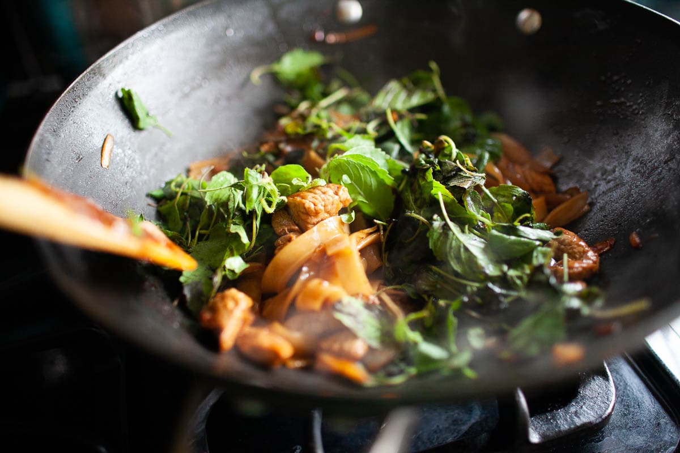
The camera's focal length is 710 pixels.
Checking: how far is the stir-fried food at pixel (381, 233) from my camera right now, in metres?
About 0.346 metres.
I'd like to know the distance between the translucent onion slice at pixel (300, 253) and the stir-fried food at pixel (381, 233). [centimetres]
About 4.5 centimetres.
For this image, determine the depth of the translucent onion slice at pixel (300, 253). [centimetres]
About 32.6 centimetres.
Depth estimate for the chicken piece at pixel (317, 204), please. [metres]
About 0.335 metres.
